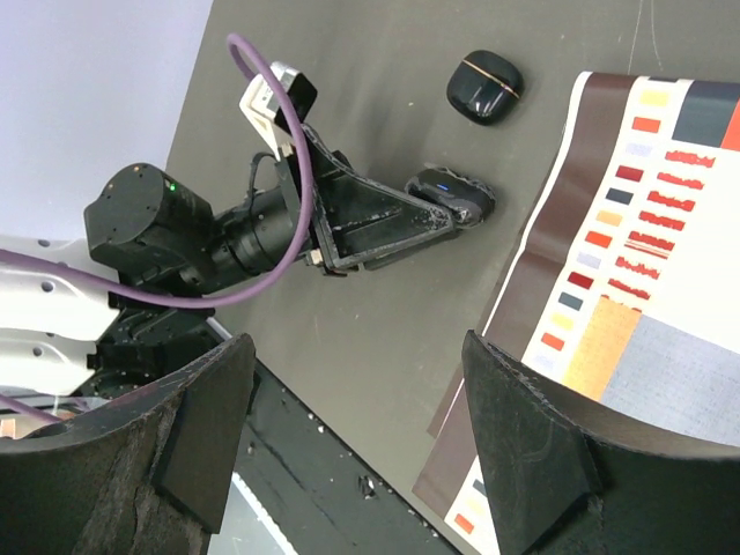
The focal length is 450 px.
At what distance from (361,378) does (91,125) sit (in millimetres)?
536

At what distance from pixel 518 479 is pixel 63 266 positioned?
31.5cm

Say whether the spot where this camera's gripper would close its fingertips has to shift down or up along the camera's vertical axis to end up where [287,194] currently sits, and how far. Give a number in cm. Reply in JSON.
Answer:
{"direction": "up", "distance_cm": 7.9}

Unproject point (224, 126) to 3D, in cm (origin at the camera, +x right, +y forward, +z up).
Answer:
(-18.1, 56.2, 19.3)

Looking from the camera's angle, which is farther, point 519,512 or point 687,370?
point 687,370

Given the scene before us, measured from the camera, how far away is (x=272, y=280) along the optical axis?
12.81 inches

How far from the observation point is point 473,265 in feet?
1.08

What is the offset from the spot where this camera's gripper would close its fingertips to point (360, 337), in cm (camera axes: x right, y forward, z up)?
(-0.5, 24.2, -2.8)

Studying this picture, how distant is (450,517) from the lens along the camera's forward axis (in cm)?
31.9

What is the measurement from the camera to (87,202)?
2.159ft

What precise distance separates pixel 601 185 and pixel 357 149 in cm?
21.4

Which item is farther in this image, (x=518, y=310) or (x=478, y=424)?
(x=518, y=310)

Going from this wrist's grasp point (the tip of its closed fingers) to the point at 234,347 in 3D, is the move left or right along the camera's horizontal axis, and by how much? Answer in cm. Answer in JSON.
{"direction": "left", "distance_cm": 3.4}

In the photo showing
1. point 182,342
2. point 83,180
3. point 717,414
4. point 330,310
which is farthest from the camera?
point 83,180

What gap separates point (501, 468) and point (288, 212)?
0.24 meters

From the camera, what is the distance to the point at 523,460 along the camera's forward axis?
9.3 centimetres

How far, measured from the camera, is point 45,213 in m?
0.63

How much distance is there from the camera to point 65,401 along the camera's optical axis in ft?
1.40

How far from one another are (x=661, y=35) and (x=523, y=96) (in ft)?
0.28

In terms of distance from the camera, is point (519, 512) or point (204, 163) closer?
point (519, 512)

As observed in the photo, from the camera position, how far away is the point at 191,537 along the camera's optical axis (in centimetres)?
9.5

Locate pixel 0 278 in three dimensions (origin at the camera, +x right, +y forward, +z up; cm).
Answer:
(-22.9, 27.7, 0.2)

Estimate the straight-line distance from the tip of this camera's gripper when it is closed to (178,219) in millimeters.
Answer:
191

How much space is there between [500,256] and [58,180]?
2.030ft

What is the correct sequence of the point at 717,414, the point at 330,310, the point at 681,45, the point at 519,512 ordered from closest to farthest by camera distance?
the point at 519,512, the point at 717,414, the point at 681,45, the point at 330,310

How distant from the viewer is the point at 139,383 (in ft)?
1.38

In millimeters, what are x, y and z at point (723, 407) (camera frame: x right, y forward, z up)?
(181, 229, -65)
